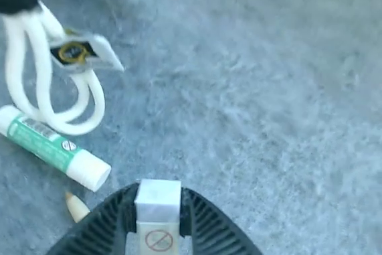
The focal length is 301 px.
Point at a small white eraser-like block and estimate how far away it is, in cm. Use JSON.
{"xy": [157, 241], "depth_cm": 12.1}
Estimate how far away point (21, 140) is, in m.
0.20
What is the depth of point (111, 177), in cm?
20.8
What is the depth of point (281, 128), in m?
0.22
